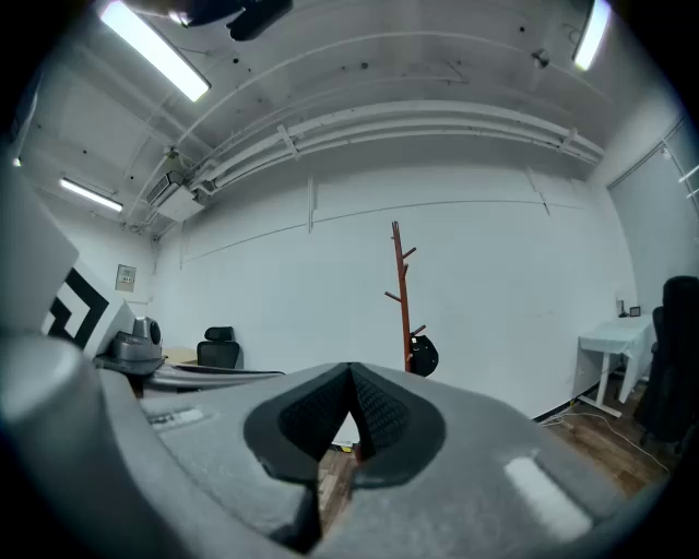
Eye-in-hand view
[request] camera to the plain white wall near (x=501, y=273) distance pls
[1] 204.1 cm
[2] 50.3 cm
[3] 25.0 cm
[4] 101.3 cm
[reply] 4
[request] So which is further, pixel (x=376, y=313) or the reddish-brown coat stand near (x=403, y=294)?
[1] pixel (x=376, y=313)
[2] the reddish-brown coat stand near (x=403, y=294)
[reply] 1
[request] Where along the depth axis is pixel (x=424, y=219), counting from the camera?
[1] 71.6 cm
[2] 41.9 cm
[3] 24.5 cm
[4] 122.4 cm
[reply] 4
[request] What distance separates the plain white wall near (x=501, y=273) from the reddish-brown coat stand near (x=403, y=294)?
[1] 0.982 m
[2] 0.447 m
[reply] 1
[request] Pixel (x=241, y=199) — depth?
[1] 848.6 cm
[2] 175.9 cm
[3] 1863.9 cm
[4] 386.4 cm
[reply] 2
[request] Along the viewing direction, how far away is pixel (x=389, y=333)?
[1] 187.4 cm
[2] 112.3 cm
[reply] 2
